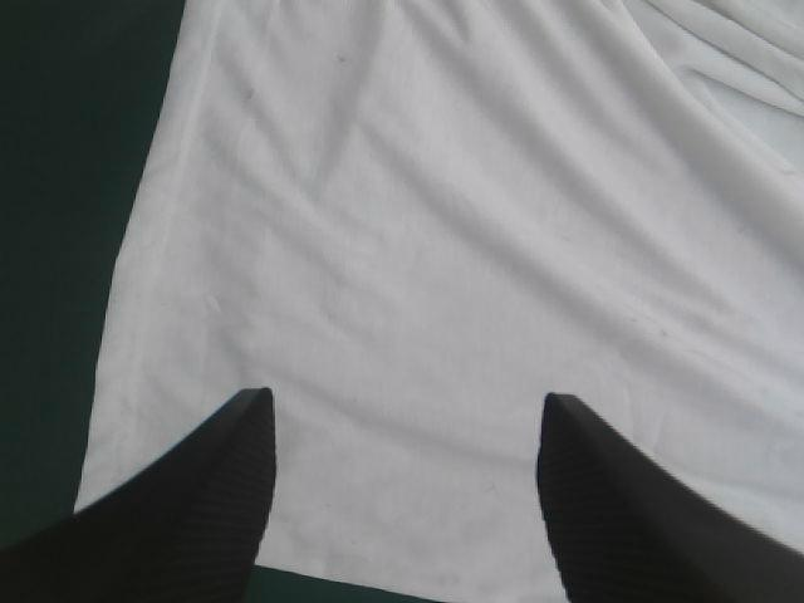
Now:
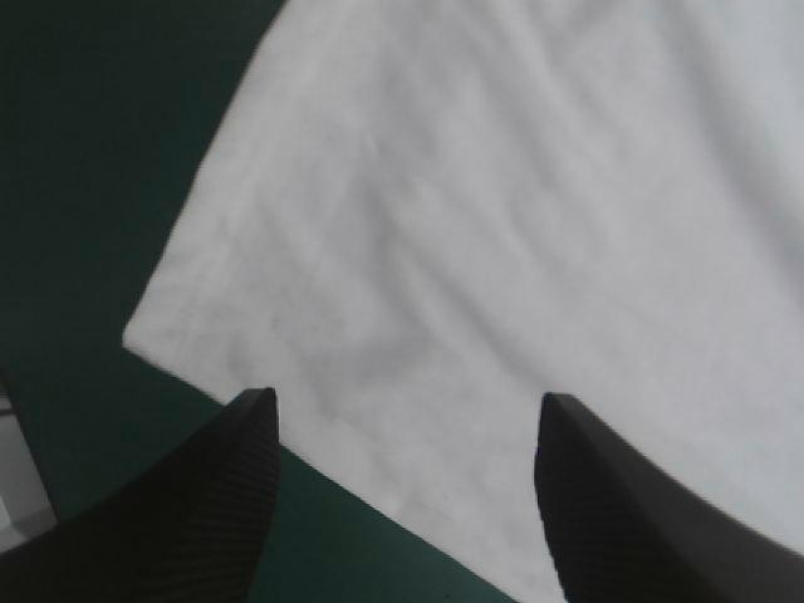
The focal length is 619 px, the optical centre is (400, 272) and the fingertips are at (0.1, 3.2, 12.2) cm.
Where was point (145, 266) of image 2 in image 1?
[77, 457]
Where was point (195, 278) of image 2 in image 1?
[116, 452]
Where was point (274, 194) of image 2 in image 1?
[156, 365]
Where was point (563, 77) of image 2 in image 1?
[324, 209]
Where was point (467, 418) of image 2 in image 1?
[349, 475]
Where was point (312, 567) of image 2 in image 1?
out of view
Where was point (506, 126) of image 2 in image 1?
[299, 255]
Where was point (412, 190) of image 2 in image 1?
[251, 324]
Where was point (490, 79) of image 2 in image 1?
[278, 229]
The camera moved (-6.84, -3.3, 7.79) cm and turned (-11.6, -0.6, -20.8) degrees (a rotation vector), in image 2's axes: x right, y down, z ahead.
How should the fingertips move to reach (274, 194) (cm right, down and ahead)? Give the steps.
Same point in image 1: (156, 365)
Lens distortion: small
Corrected for the turn = (156, 365) rotated by (11.6, 0.6, 20.8) degrees = (168, 150)
Disparity in x = 168 − 274 = -106 px
Pixels from centre = 168 − 400 = -232 px
Depth = (focal length × move right − pixels from centre × move ahead) ÷ disparity = (619 × (-6.84) − (-232) × 7.79) ÷ (-106) = (-4233.96 − (-1807.28)) ÷ (-106) = -2426.68 ÷ (-106) = 22.9 cm
Right of the camera = (x − centre x) × depth ÷ focal length = (274 − 400) × 22.9 ÷ 619 = -4.7 cm
Down from the camera = (y − centre y) × depth ÷ focal length = (194 − 272) × 22.9 ÷ 619 = -2.9 cm
Offset = (right, down, depth) − fingertips = (-4.7, -2.9, 22.9) − (0.1, 3.2, 12.2) = (-4.8, -6.1, 10.7) cm
Between the fingers? no
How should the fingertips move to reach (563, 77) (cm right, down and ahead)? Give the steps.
Same point in image 1: (324, 209)
Lens distortion: small
Corrected for the turn = (324, 209) rotated by (11.6, 0.6, 20.8) degrees = (379, 58)
Disparity in x = 379 − 563 = -184 px
Pixels from centre = 379 − 400 = -21 px
Depth = (focal length × move right − pixels from centre × move ahead) ÷ disparity = (619 × (-6.84) − (-21) × 7.79) ÷ (-184) = (-4233.96 − (-163.59)) ÷ (-184) = -4070.37 ÷ (-184) = 22.1 cm
Right of the camera = (x − centre x) × depth ÷ focal length = (563 − 400) × 22.1 ÷ 619 = 5.8 cm
Down from the camera = (y − centre y) × depth ÷ focal length = (77 − 272) × 22.1 ÷ 619 = -7.0 cm
Offset = (right, down, depth) − fingertips = (5.8, -7.0, 22.1) − (0.1, 3.2, 12.2) = (5.7, -10.2, 9.9) cm
Between the fingers? no
